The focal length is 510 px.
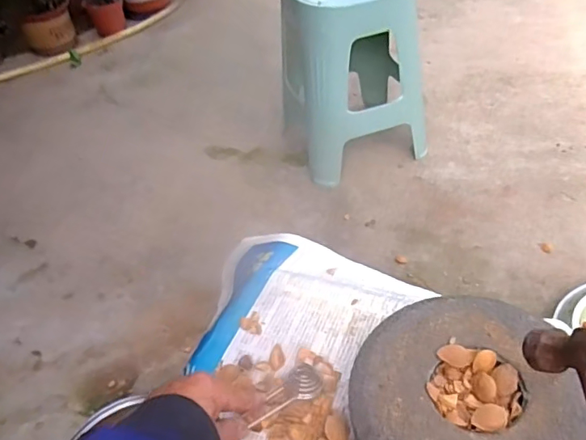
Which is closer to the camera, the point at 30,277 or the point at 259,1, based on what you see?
the point at 30,277

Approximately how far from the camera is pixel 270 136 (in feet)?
5.382

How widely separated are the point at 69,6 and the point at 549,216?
1955mm

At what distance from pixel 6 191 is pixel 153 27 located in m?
1.015

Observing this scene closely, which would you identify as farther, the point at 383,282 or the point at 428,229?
the point at 428,229

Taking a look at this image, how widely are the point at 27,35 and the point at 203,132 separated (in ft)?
2.933

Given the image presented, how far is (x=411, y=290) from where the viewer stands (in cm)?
61.7

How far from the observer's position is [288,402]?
1.553 feet

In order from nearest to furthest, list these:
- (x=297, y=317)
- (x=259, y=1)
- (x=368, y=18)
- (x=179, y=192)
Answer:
(x=297, y=317) → (x=368, y=18) → (x=179, y=192) → (x=259, y=1)

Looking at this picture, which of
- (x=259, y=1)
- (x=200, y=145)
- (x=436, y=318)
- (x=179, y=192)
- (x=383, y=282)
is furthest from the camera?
(x=259, y=1)

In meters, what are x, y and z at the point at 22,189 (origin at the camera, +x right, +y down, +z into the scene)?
(-0.779, -0.087, 1.540)

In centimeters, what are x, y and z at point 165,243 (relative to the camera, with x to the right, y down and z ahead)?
(-31.7, 5.8, 130.7)

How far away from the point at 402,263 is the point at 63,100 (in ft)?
4.455

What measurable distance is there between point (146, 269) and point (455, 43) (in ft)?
4.600

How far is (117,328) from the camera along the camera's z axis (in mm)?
1176

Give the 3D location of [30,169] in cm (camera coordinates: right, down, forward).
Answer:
(-78.8, -15.1, 160.7)

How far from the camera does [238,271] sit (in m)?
0.647

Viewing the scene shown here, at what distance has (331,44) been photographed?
117.6 cm

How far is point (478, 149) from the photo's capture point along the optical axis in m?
1.447

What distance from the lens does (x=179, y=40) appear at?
2132 millimetres

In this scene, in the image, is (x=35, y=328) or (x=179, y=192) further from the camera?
(x=179, y=192)

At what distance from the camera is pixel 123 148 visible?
5.399 ft

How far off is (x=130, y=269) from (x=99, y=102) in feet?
2.723
